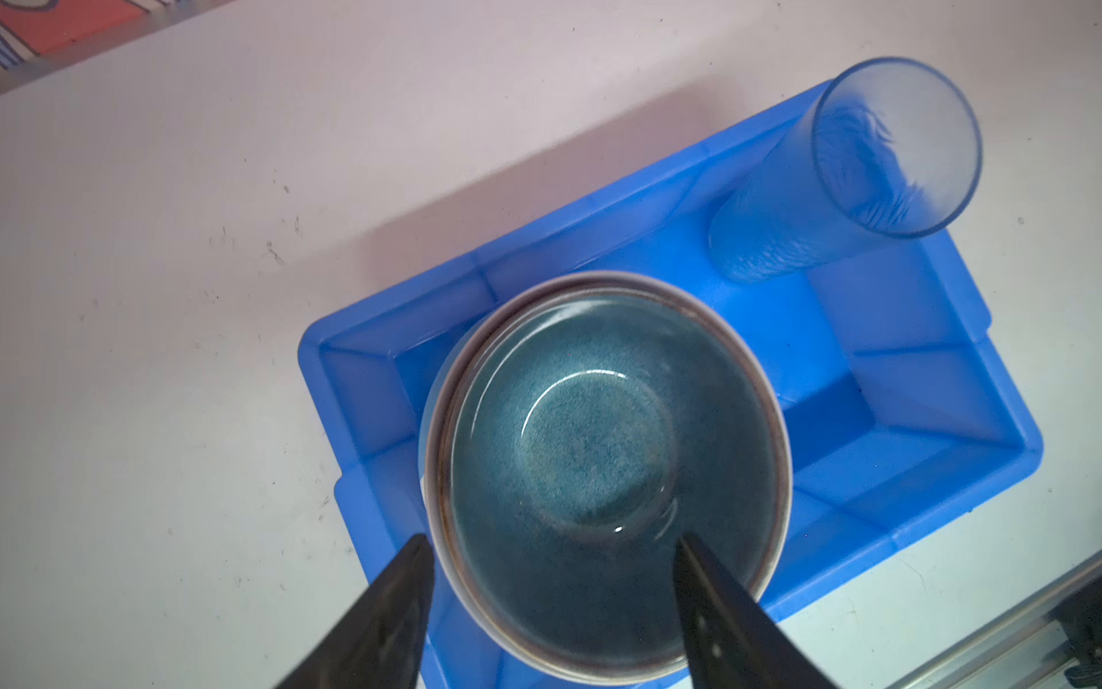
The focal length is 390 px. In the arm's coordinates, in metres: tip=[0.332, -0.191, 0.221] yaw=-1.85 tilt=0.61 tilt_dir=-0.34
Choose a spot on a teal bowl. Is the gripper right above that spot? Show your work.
Teal bowl: pixel (596, 454)
Spot straight below the gripper: (541, 473)
Offset right in the image ≈ 0.030 m
Offset up in the image ≈ 0.010 m
Image right, in the arm's axes = (cos(yaw), sin(yaw)) = (cos(-1.85), sin(-1.85)) = (-0.276, -0.961)
Image up, in the arm's axes = (-sin(yaw), cos(yaw)) = (0.961, -0.276)
Move = offset right × image right + offset up × image up = 0.030 × (-0.276, -0.961) + 0.010 × (0.961, -0.276) = (0.001, -0.032) m
Goal = tip + move = (0.332, -0.191) + (0.001, -0.032) = (0.333, -0.223) m
Distance to move = √(0.001² + (-0.032)²) = 0.032 m
Lined up (within 0.02 m)? 0.032 ≥ 0.02, so no
